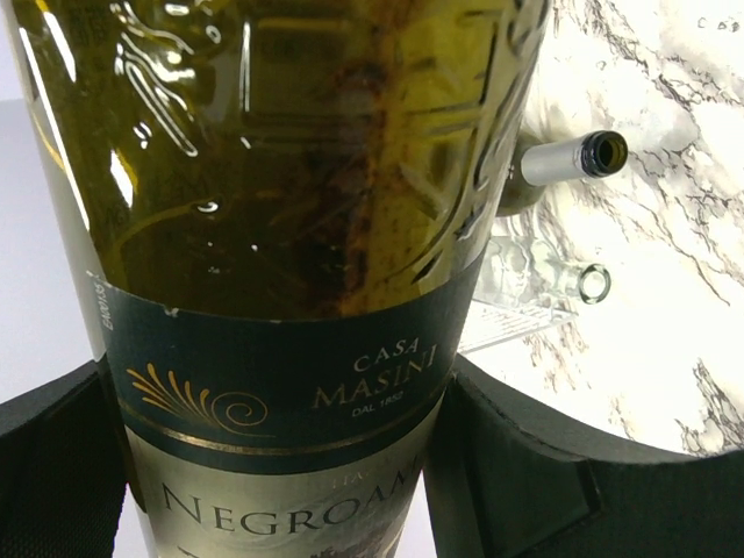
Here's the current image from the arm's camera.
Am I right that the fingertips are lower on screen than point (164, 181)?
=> Yes.
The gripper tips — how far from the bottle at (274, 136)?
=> 0.100 metres.
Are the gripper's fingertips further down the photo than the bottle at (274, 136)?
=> Yes.
